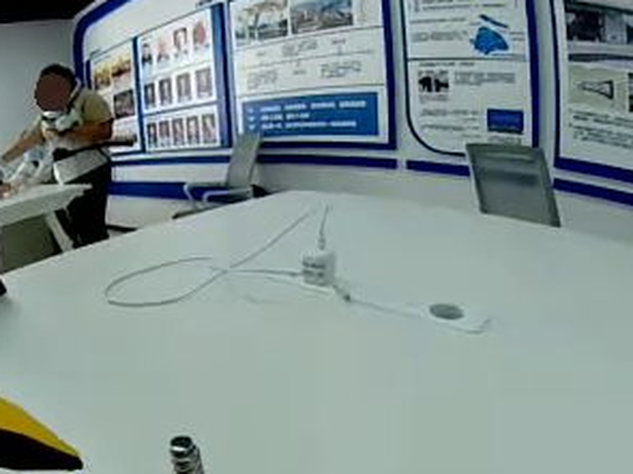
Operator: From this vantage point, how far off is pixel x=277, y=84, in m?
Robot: 2.742 metres from the camera.
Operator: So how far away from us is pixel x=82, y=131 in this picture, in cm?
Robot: The camera is 231.0 centimetres from pixel x=82, y=131.
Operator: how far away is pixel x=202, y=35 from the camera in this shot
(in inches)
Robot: 118.6 inches from the camera.
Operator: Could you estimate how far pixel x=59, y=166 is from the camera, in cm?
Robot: 231.9 centimetres from the camera.
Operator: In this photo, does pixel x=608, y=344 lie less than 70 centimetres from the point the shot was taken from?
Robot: Yep.
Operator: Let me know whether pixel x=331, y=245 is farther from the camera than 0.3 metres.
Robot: Yep.
